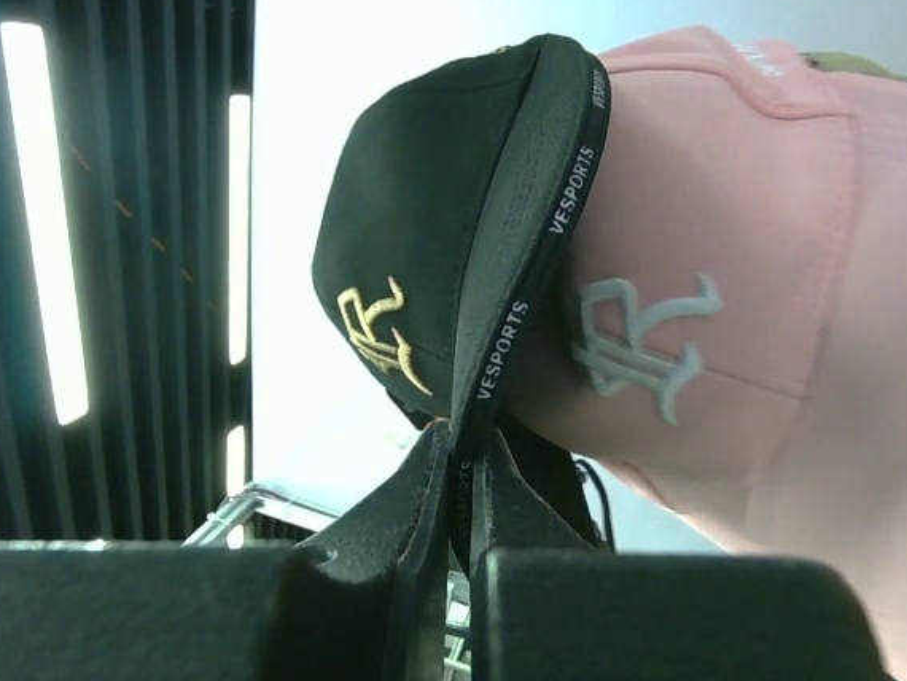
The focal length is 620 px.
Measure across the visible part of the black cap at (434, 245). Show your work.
Physical size ≈ 12.1 cm
Endpoints: (378, 379), (520, 45)
Size in the image = √((520 - 378)² + (379 - 45)²) = 363 px
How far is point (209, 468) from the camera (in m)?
3.080
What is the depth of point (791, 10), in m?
0.603
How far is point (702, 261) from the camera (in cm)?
16.7
